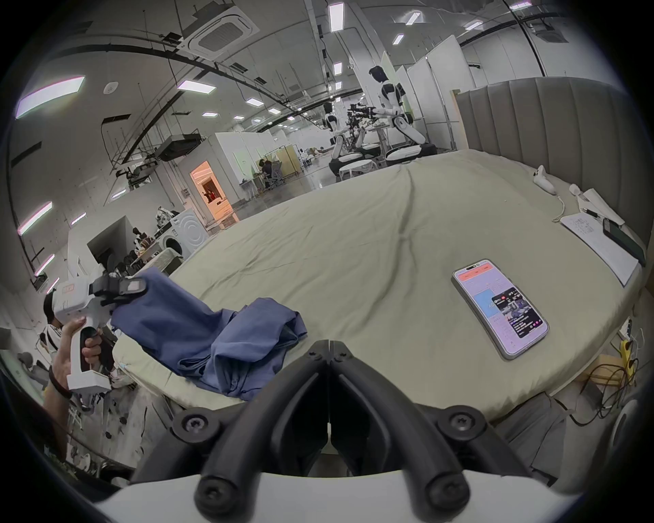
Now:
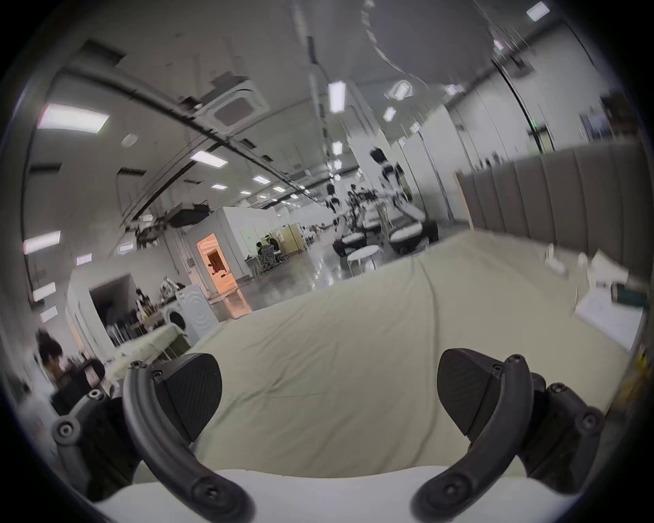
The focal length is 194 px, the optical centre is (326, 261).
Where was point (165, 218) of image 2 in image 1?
[155, 154]
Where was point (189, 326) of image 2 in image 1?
[184, 248]
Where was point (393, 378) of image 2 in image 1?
[357, 246]
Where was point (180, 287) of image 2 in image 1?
[174, 214]
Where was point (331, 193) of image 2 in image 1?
[329, 111]
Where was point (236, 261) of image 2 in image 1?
[231, 186]
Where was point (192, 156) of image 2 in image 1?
[178, 87]
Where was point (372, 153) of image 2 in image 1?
[372, 71]
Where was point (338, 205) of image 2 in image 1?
[335, 123]
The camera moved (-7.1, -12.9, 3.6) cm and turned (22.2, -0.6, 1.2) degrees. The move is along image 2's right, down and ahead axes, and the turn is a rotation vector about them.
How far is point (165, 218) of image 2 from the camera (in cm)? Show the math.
Same point in image 1: (155, 154)
Lens distortion: too large to triangulate
Estimated depth ≈ 535.3 cm
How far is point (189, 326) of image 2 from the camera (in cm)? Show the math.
Same point in image 1: (184, 248)
Lens distortion: too large to triangulate
Estimated depth ≈ 225.5 cm
